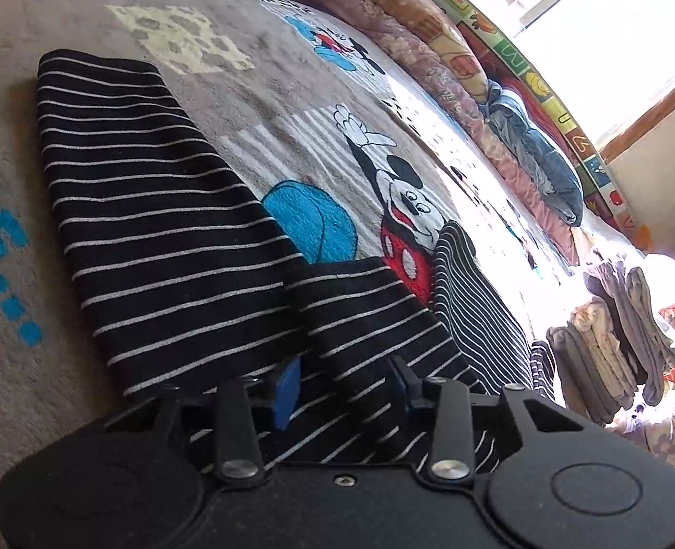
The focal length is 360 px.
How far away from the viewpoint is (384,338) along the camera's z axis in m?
0.194

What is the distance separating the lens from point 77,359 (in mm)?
103

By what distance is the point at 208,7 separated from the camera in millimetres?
359

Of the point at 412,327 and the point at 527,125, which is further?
the point at 527,125

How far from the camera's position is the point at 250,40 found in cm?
36.9

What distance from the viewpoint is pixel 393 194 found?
1.175 ft

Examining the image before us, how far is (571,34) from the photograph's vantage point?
3.824 feet

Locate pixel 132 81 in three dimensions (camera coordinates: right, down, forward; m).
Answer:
(-0.131, -0.123, 0.176)

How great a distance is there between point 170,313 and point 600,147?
1924mm

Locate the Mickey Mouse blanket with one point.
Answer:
(296,116)

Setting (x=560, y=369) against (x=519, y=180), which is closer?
(x=560, y=369)

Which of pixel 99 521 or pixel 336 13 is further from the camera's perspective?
pixel 336 13

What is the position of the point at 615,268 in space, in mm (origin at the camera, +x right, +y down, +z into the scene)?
(417, -12, 419)

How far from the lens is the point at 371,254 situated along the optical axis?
264mm

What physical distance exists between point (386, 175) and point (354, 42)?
0.671m

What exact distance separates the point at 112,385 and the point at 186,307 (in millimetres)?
45

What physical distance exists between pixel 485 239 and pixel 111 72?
497mm

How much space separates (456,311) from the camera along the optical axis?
29.2 cm
